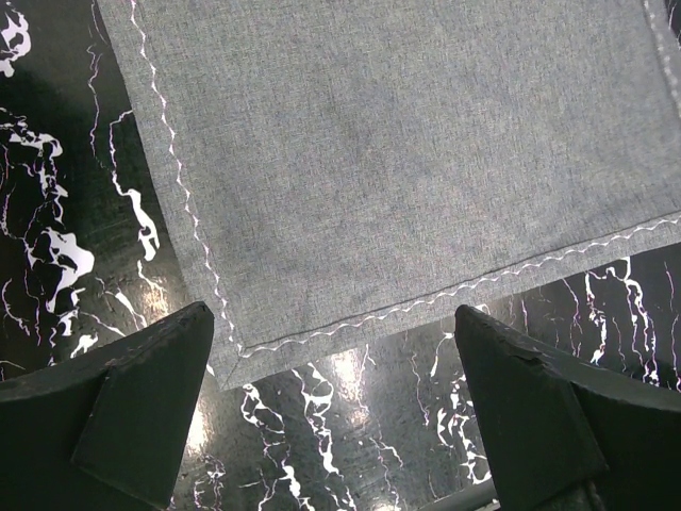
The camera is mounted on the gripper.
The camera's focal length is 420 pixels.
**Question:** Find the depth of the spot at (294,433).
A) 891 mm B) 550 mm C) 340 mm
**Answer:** C

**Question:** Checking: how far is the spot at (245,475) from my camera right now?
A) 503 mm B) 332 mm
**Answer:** B

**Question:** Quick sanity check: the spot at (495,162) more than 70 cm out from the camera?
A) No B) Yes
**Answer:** A

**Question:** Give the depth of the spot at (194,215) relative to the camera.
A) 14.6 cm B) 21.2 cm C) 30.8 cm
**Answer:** C

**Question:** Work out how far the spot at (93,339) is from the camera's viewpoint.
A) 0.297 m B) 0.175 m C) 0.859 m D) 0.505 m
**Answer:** A

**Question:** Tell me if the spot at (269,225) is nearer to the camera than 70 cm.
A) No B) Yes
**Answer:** B

